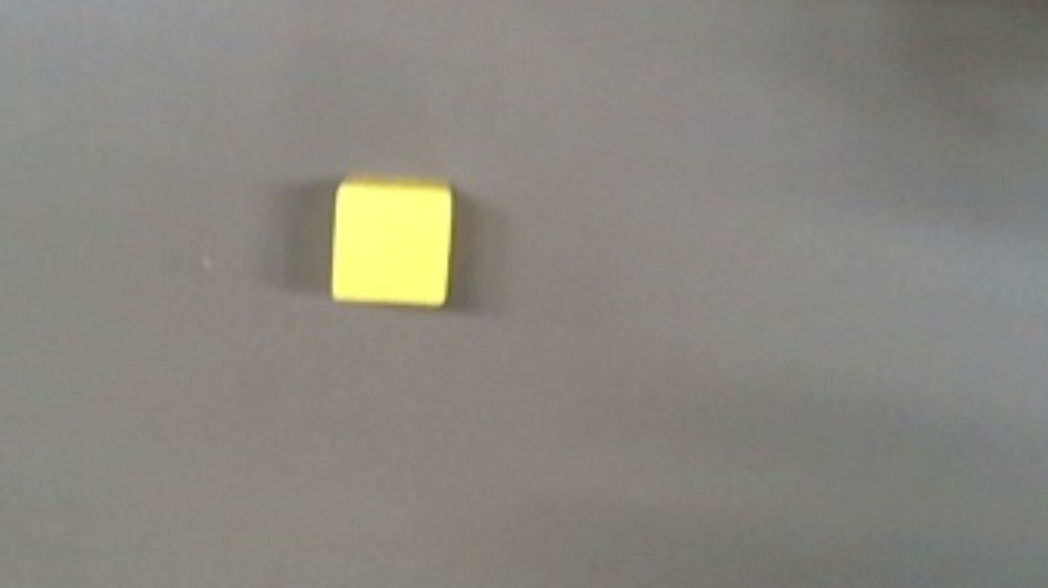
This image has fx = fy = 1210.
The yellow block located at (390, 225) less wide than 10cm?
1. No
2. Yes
2. Yes

